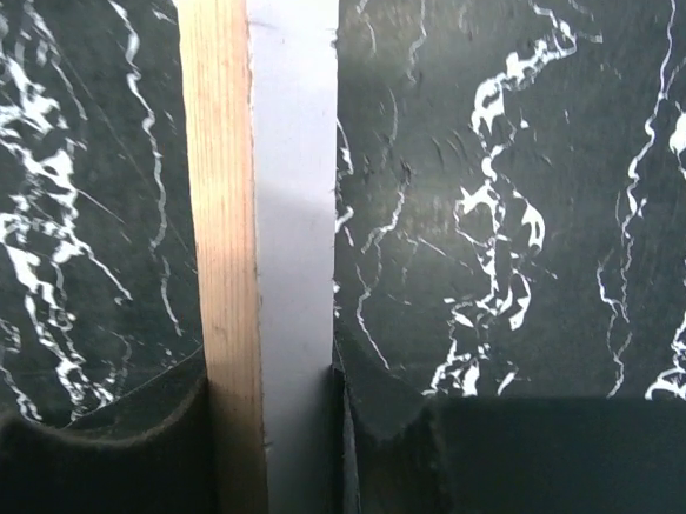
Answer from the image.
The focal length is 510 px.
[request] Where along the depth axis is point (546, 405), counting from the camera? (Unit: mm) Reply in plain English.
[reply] The depth of point (546, 405) is 35 millimetres.
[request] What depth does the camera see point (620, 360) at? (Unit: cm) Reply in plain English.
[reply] Looking through the camera, point (620, 360) is about 33.4 centimetres away.
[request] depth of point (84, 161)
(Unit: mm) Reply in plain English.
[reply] The estimated depth of point (84, 161) from the camera is 283 millimetres.
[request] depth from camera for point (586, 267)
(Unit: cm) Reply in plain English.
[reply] Point (586, 267) is at a depth of 31.2 centimetres.
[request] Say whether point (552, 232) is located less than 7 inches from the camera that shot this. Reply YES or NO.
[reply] NO.
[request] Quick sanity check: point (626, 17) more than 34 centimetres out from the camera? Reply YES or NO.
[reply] NO.
